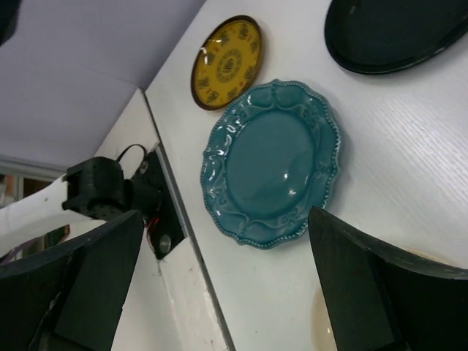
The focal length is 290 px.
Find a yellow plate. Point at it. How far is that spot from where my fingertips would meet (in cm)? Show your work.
Where the fingertips would meet: at (225, 215), depth ≈ 14.9 cm
Yellow plate: at (227, 65), depth ≈ 45.7 cm
Forward = object depth - fingertip depth = 45.7 - 14.9 = 30.8 cm
Right of the fingertips ≈ -0.8 cm
Down from the fingertips ≈ -19.7 cm
Distance = √(forward² + right² + down²) = √(30.8² + (-0.8)² + (-19.7)²) = 36.6 cm
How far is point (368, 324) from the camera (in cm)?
8.3
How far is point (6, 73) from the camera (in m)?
0.53
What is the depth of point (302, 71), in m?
0.35
